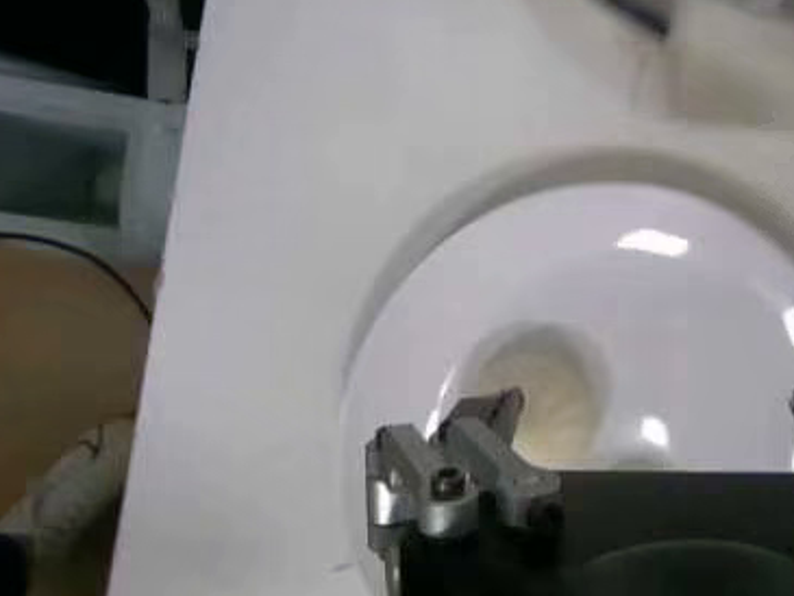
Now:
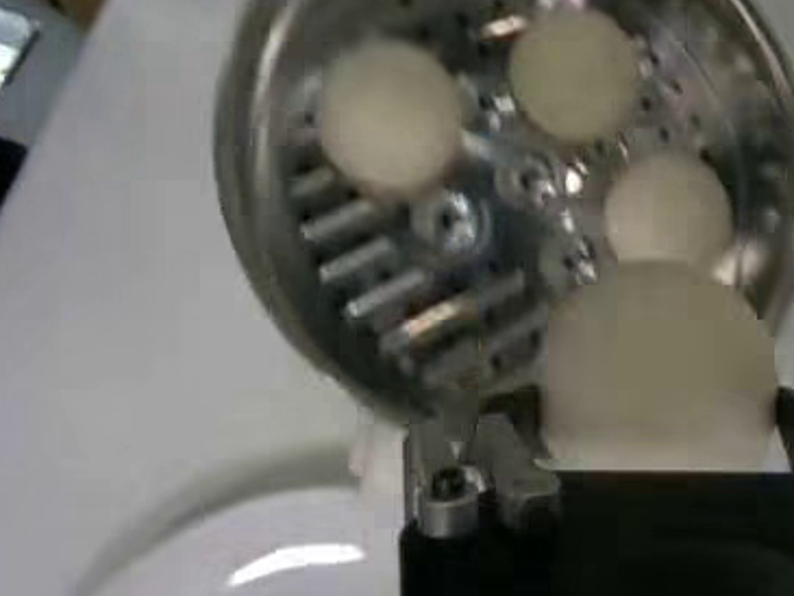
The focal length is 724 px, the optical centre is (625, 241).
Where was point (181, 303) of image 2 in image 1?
[409, 7]
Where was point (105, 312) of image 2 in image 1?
[338, 23]
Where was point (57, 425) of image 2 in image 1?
[321, 140]
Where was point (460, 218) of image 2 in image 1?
out of view
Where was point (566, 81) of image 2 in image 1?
out of view
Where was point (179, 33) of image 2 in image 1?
out of view
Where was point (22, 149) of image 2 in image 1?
out of view
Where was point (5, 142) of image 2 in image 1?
out of view
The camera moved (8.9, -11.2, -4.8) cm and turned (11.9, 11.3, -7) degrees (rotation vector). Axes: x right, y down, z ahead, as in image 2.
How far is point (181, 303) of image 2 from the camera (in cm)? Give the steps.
In image 1: (409, 7)
Lens distortion: small
With the camera's turn undone = (409, 7) rotated by (-11.9, -11.3, 7) degrees = (280, 120)
Disparity in y = 120 - 303 = -183 px
Pixels from centre = 120 - 241 = -121 px
Depth = (focal length * move down - pixels from centre * move ahead) / disparity = (724 * (-11.2) - (-121) * (-4.8)) / (-183) = (-8108.8 - 580.8) / (-183) = -8689.6 / (-183) = 47.5 cm
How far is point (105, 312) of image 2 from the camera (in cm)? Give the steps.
In image 1: (338, 23)
Lens distortion: small
With the camera's turn undone = (338, 23) rotated by (-11.9, -11.3, 7) degrees = (198, 123)
Disparity in y = 123 - 312 = -189 px
Pixels from centre = 123 - 241 = -118 px
Depth = (focal length * move down - pixels from centre * move ahead) / disparity = (724 * (-11.2) - (-118) * (-4.8)) / (-189) = (-8108.8 - 566.4) / (-189) = -8675.2 / (-189) = 45.9 cm
